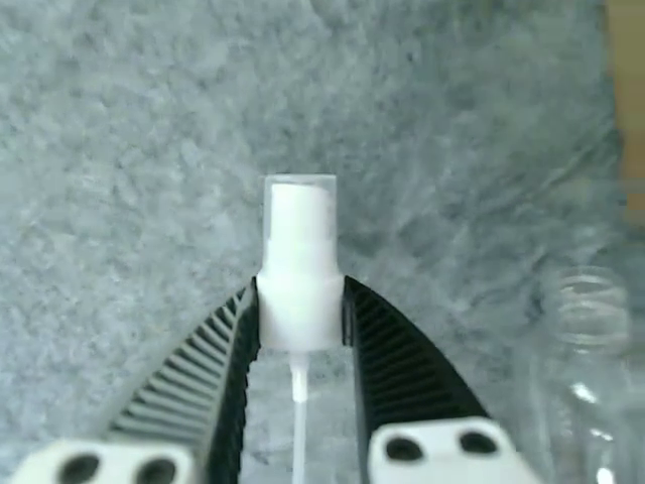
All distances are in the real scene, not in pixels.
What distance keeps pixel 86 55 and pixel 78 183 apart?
0.036 metres

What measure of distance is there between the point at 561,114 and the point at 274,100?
0.077 m

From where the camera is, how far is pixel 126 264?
0.469ft

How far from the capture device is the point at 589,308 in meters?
0.135

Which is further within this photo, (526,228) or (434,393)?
(526,228)

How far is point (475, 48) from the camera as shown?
11.7cm

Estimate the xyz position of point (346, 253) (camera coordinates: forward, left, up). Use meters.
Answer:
(0.135, -0.007, -0.003)

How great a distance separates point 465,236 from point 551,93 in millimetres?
44

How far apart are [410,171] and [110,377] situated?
12.1 centimetres

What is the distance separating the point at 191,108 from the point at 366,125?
49mm

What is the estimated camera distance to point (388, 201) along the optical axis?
0.130 meters

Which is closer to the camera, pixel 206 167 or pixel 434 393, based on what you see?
pixel 434 393

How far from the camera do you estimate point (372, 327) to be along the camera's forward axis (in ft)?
0.357

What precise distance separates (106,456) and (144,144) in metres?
0.088

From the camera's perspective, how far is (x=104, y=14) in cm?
12.0

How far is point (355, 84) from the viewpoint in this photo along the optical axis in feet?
0.400

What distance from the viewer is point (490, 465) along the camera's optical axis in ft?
0.232

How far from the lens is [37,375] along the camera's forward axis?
6.22 inches

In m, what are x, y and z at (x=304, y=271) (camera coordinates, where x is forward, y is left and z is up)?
(0.119, 0.004, -0.007)

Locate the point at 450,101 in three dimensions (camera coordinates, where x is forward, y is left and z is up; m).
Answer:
(0.121, -0.035, 0.038)

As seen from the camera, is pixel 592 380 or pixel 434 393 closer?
pixel 434 393
